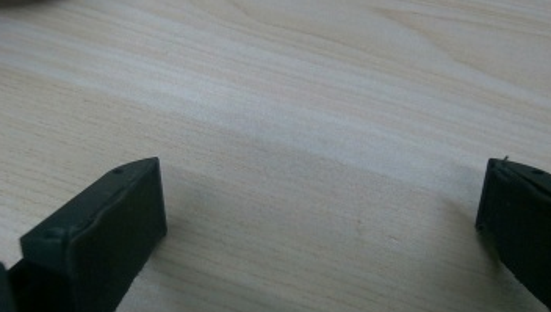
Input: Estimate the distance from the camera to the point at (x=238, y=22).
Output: 0.137 m
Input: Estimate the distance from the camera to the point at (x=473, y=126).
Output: 0.113 m
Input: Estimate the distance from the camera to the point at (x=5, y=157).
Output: 0.115 m
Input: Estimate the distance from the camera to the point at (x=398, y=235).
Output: 0.099 m
